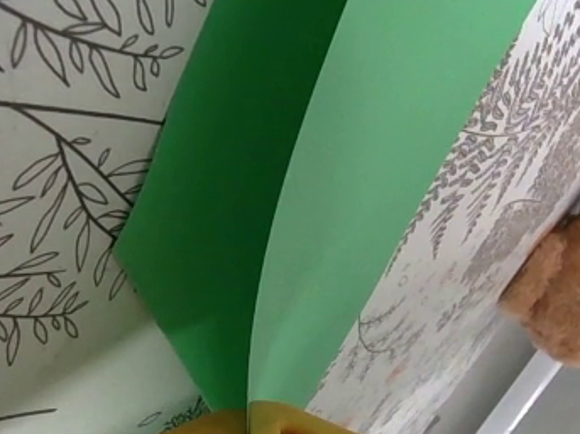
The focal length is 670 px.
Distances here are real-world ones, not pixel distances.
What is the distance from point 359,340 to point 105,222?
154 mm

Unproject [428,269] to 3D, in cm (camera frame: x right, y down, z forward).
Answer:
(4.8, 1.8, 23.9)

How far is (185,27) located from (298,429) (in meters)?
0.050

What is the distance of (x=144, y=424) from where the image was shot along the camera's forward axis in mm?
125

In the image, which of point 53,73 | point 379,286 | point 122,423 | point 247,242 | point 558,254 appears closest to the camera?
point 53,73

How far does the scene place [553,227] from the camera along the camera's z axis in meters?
0.478

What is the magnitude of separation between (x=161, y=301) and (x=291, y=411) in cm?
2.3

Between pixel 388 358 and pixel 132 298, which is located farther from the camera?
pixel 388 358

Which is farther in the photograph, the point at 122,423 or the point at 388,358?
the point at 388,358

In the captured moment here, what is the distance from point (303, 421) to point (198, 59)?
4.7 centimetres

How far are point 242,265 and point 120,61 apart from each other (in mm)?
34

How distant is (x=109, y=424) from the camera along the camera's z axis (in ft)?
0.371

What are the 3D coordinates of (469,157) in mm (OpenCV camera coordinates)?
(50, -17, 193)

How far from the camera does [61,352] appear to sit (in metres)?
0.088

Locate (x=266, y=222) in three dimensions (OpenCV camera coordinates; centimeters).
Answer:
(-0.3, 0.1, 8.7)

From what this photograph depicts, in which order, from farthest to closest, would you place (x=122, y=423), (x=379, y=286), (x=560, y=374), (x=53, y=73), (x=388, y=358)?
(x=560, y=374) > (x=388, y=358) > (x=379, y=286) > (x=122, y=423) > (x=53, y=73)

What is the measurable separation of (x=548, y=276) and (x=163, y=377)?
39.4 cm

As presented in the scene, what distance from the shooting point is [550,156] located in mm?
298

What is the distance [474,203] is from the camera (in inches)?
9.21

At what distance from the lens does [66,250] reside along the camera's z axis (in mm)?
77

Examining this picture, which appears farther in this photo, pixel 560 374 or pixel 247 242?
pixel 560 374

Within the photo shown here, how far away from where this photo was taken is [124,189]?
0.079 metres

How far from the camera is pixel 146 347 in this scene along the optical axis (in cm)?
10.7
